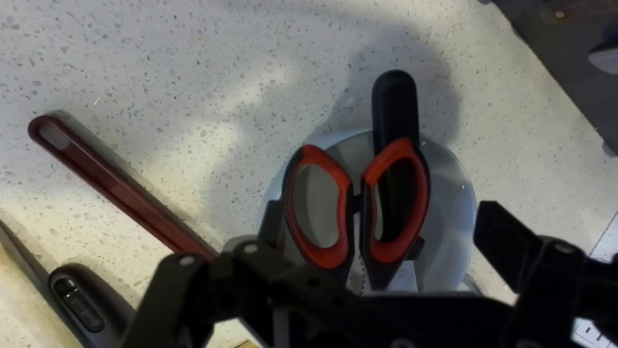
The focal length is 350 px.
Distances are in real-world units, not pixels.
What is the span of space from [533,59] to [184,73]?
0.336m

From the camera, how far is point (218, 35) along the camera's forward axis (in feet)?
0.828

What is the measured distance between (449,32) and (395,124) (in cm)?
15.5

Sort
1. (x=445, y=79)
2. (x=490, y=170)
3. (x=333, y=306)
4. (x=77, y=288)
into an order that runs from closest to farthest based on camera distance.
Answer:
(x=333, y=306) < (x=77, y=288) < (x=445, y=79) < (x=490, y=170)

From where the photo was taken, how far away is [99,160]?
23.5 centimetres

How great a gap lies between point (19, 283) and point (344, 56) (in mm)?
279

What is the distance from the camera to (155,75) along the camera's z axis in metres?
0.244

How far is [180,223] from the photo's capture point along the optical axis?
27.0 cm

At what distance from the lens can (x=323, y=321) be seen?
0.080 m

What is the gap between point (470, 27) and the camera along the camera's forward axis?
32.5cm

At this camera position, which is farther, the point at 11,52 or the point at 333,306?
the point at 11,52

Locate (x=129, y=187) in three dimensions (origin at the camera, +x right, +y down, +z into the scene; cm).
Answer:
(-12.6, 0.9, 24.5)

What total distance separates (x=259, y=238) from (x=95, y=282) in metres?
0.193

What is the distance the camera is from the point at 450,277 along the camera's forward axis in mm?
292

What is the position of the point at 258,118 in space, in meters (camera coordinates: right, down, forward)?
(-0.041, -0.044, 0.274)

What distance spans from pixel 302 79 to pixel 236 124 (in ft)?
0.209

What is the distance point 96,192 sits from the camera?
246mm

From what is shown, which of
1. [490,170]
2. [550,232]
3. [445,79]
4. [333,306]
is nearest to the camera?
[333,306]

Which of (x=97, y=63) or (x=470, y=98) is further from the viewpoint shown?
(x=470, y=98)

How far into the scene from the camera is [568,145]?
0.402 metres

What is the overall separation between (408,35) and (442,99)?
69 mm

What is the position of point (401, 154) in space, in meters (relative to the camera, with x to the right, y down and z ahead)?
(0.055, -0.012, 0.214)

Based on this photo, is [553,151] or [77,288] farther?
[553,151]
